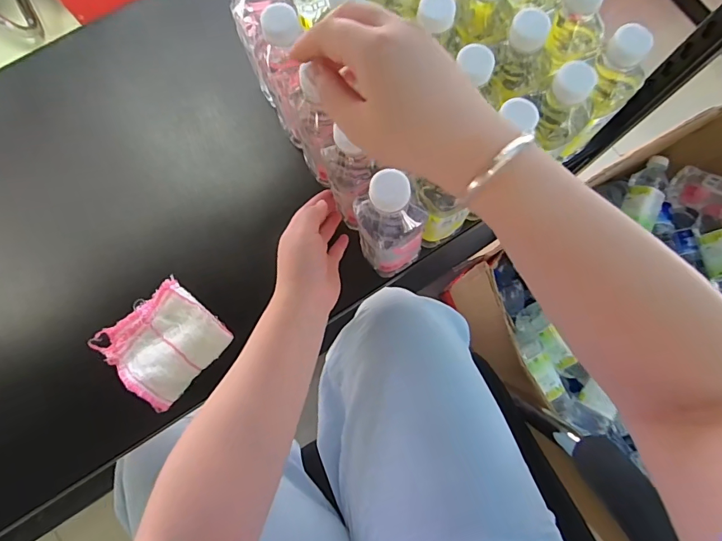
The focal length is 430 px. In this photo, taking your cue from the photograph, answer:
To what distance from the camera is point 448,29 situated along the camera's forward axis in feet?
1.205

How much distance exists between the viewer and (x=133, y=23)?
1.822 feet

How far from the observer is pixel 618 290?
0.764 ft

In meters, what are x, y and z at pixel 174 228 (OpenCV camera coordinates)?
(-0.222, -0.050, 0.518)

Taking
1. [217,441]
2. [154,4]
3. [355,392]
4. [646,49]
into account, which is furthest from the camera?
[154,4]

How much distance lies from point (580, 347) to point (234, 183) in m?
0.410

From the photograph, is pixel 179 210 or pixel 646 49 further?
pixel 179 210

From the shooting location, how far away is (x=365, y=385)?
0.494 meters

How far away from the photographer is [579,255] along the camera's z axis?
23.7 centimetres

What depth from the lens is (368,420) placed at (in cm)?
48.3

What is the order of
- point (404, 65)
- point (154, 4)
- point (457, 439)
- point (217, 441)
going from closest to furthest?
point (404, 65), point (217, 441), point (457, 439), point (154, 4)

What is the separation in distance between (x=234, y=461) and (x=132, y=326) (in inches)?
9.16

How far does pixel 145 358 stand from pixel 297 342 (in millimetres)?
194

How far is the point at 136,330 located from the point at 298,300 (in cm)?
21.1

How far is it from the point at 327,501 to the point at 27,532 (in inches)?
30.82

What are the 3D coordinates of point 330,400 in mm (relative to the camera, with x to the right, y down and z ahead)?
(-40, 172, 565)

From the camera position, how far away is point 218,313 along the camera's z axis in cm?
49.7

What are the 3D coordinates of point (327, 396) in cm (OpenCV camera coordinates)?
(-4.4, 16.7, 56.9)

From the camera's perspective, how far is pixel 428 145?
0.734ft

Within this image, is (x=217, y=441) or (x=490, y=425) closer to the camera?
(x=217, y=441)

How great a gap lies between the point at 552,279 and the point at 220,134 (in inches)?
16.63

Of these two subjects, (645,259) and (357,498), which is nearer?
(645,259)

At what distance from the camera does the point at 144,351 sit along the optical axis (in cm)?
45.3
